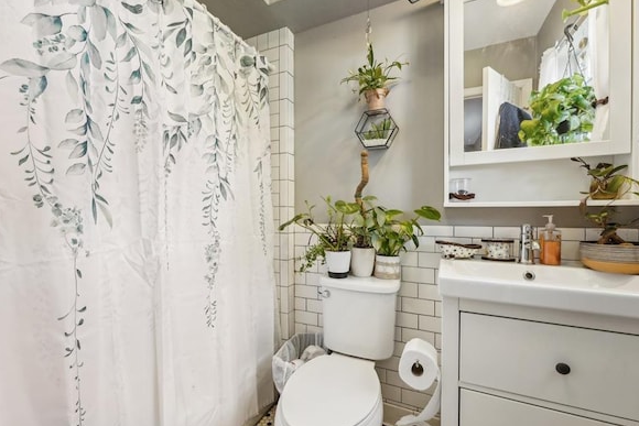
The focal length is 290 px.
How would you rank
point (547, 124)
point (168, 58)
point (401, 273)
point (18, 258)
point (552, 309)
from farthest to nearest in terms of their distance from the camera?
point (401, 273) > point (547, 124) > point (168, 58) > point (552, 309) > point (18, 258)

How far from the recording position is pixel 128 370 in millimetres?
925

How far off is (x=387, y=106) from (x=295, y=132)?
0.57m

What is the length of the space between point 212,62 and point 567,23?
4.93 feet

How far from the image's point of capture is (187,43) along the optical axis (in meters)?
1.13

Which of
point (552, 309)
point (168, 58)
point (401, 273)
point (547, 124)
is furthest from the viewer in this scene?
point (401, 273)

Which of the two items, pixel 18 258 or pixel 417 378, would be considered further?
pixel 417 378

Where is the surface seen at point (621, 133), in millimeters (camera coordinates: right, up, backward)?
(1131, 297, -1150)

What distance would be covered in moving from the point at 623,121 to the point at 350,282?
4.01ft

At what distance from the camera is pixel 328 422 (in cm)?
100

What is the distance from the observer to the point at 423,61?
152 cm

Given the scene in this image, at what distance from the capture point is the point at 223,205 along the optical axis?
1303 millimetres

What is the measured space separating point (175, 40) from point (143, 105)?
1.05 feet

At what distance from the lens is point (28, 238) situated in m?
0.71

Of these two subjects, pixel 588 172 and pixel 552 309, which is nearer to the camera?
pixel 552 309

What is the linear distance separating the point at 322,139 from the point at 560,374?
1.44m

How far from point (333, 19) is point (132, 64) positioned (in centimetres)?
122

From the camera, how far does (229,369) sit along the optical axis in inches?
51.7

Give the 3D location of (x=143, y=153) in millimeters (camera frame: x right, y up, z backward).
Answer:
(-602, 203, -967)

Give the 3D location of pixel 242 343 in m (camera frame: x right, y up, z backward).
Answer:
(-0.39, -0.66, -1.44)

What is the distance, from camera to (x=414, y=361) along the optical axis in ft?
3.63

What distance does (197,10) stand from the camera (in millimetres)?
1184

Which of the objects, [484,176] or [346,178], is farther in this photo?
[346,178]
